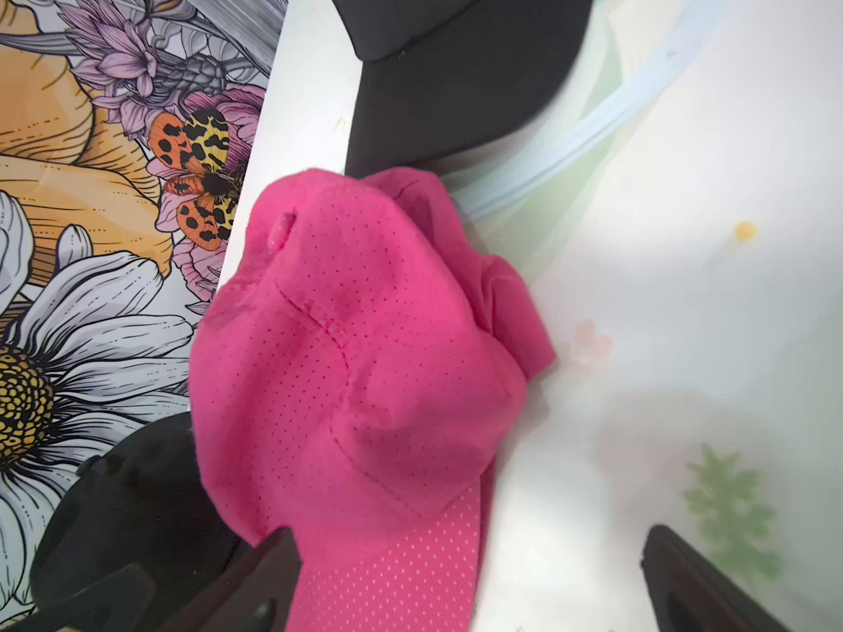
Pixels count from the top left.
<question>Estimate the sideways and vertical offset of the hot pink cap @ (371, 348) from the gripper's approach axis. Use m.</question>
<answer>Left: 0.035m, up: 0.028m</answer>
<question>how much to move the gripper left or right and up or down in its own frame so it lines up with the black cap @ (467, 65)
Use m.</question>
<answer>Left: 0.004m, up: 0.122m</answer>
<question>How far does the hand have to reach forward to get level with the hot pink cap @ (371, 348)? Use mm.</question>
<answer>46mm</answer>
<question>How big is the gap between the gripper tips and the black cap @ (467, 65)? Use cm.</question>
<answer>20.4cm</answer>
